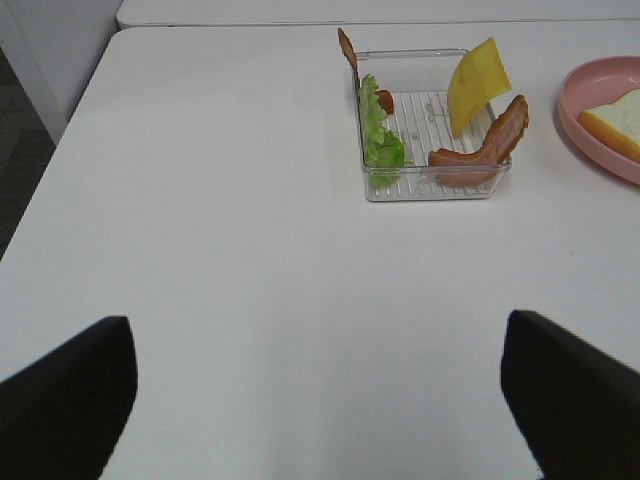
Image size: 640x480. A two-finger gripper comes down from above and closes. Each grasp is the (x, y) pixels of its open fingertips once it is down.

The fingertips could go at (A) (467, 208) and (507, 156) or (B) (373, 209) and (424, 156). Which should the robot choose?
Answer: B

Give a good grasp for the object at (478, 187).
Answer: [[348, 180], [399, 134]]

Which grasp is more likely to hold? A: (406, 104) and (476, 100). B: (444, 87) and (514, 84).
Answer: B

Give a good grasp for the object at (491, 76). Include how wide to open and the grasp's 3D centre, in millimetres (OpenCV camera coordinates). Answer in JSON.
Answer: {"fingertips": [[440, 77], [518, 93]], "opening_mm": 81, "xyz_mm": [170, -141, 528]}

